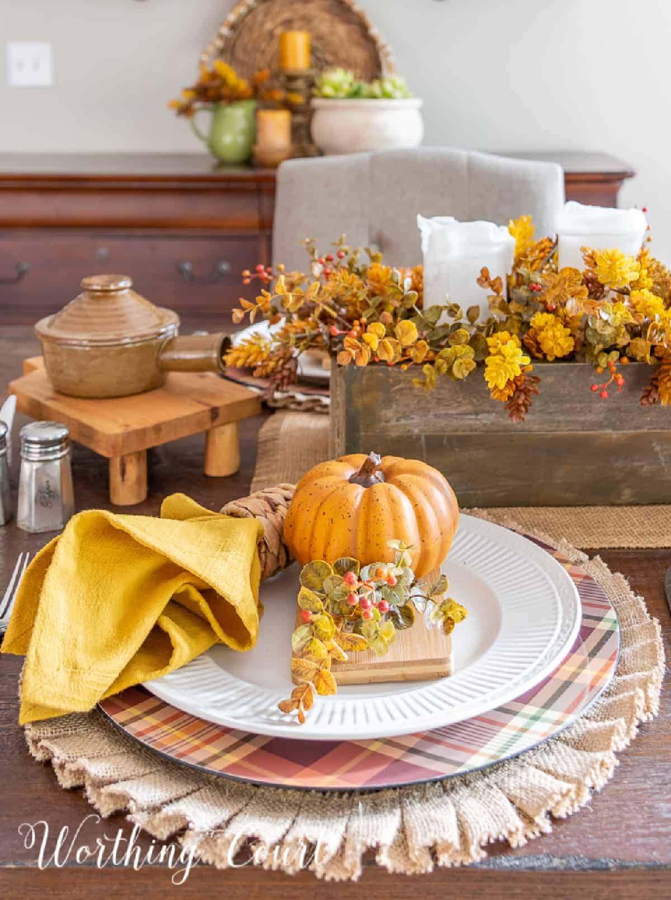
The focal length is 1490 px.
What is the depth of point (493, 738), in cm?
88.3
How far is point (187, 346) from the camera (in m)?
1.346
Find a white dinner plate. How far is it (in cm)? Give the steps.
Pixel: (483, 653)
Edges: (163, 699), (577, 602)
Size in the image = sqrt((577 - 163)^2 + (699 - 602)^2) = 425 px
True size ≈ 27.3 cm
Distance = focal length * true size / size in the image = 1490 * 27.3 / 425 = 95.7 cm
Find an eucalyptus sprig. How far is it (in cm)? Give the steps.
Pixel: (358, 617)
Edges: (278, 704), (444, 576)
Size in the image = sqrt((444 - 278)^2 + (704 - 576)^2) = 210 px
True size ≈ 13.2 cm
Distance = focal length * true size / size in the image = 1490 * 13.2 / 210 = 93.7 cm
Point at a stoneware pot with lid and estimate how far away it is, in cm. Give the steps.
Pixel: (120, 342)
Edges: (37, 335), (224, 349)
Size in the image = sqrt((224 - 37)^2 + (349 - 335)^2) = 188 px
True size ≈ 16.8 cm
Distance = focal length * true size / size in the image = 1490 * 16.8 / 188 = 133.1 cm
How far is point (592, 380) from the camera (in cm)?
121.1
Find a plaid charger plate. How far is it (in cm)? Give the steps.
Pixel: (395, 749)
Edges: (125, 732), (608, 681)
Size in the image = sqrt((608 - 125)^2 + (732 - 681)^2) = 486 px
True size ≈ 28.9 cm
Distance = focal length * true size / size in the image = 1490 * 28.9 / 486 = 88.6 cm
